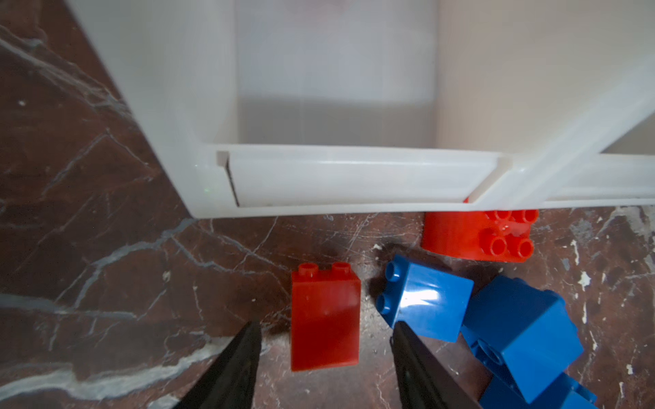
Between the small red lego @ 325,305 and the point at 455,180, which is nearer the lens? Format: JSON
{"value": "point at 455,180"}

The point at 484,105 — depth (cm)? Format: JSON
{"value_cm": 9.2}

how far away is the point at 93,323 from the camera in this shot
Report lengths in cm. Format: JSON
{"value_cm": 10.1}

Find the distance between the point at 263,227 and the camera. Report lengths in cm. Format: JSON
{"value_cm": 11.2}

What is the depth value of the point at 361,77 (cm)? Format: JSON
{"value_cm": 11.2}

